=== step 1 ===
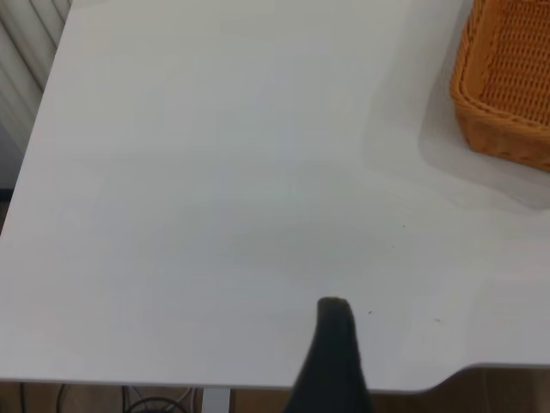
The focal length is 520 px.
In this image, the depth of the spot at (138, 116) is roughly 604 mm.
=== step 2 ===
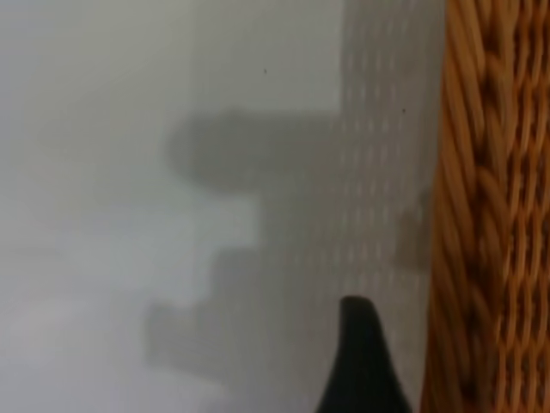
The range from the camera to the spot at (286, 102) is 228 mm.
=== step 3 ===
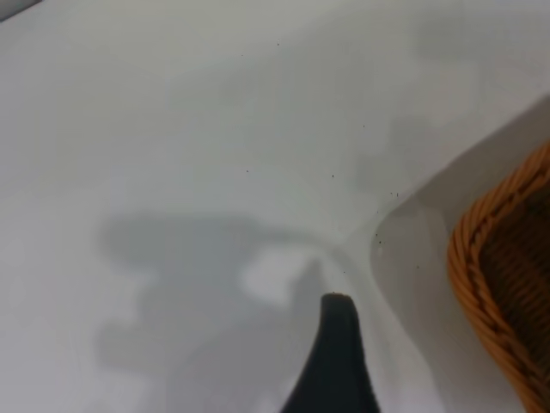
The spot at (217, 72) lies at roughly 360 mm from the camera.
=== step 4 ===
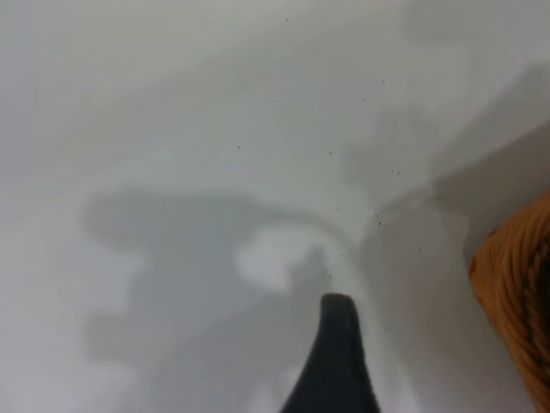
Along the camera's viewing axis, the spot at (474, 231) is 343 mm out.
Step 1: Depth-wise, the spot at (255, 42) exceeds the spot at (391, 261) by 137 mm.
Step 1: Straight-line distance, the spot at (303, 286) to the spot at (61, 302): 232 mm.
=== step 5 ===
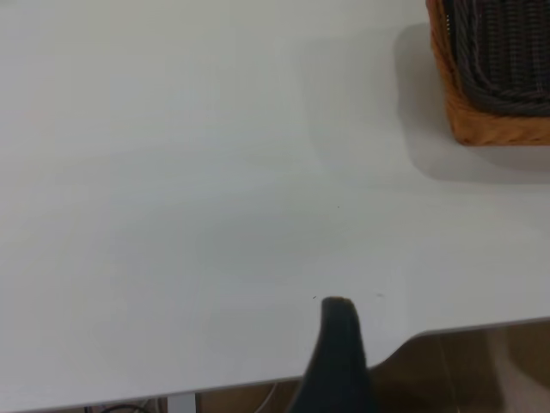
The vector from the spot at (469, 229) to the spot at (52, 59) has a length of 495 mm.
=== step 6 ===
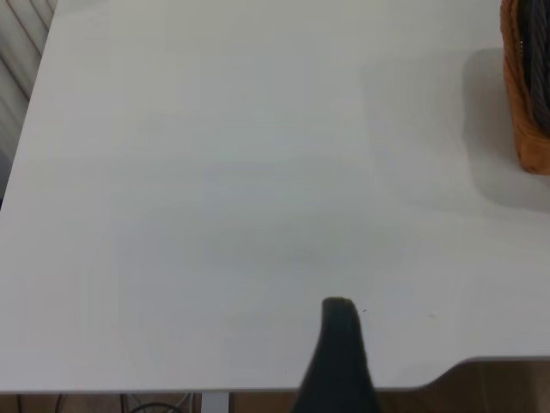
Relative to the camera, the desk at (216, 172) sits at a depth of 565 mm.
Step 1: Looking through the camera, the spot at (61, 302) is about 507 mm away.
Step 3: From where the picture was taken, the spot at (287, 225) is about 352 mm away.
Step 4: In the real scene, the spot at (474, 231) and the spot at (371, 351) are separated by 102 mm, point to point.
